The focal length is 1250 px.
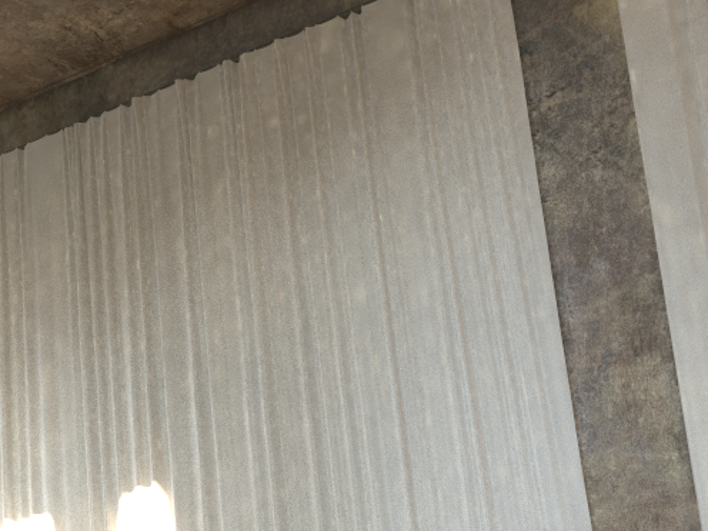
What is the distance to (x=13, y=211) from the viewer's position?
14454 mm

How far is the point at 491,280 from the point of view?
1129cm

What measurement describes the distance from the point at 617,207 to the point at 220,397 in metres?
4.17

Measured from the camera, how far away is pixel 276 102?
43.1 feet

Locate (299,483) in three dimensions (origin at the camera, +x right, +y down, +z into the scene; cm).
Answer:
(-52, 201, 1157)

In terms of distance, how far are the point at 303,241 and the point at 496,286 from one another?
2169 mm

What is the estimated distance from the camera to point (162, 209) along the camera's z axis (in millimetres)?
13422

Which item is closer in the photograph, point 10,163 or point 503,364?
point 503,364

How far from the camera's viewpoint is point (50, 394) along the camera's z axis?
13368 mm

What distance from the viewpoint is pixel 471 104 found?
12044 millimetres

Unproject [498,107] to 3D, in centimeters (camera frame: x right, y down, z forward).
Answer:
(133, -140, 1188)

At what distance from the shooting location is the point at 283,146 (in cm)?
1290

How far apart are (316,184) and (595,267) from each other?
3.01m

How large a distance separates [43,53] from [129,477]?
189 inches

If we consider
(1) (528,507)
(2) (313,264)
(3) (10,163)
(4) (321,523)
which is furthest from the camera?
(3) (10,163)

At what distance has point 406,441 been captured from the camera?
1119 cm

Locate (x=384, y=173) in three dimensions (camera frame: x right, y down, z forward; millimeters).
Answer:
(296, -842, 12233)

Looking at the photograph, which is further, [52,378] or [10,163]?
[10,163]

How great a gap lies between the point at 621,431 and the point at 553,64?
3529mm

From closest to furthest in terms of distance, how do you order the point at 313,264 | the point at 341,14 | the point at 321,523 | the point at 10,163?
the point at 321,523
the point at 313,264
the point at 341,14
the point at 10,163

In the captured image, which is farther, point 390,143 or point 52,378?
point 52,378

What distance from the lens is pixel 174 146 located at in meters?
13.6

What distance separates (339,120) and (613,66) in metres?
2.69
